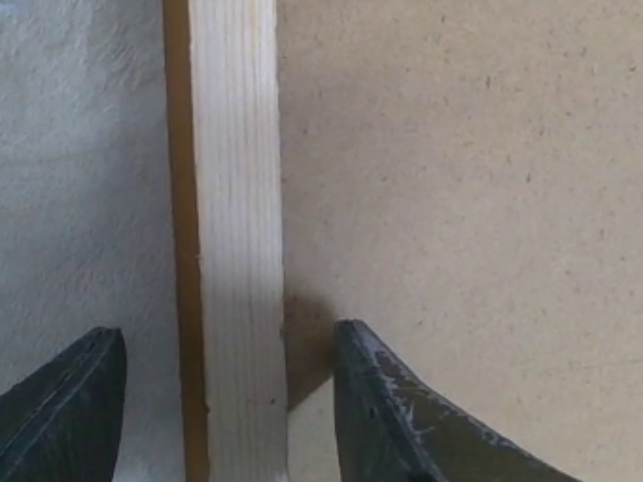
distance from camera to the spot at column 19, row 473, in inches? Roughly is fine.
3
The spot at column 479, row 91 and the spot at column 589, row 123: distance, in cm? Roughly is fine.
3
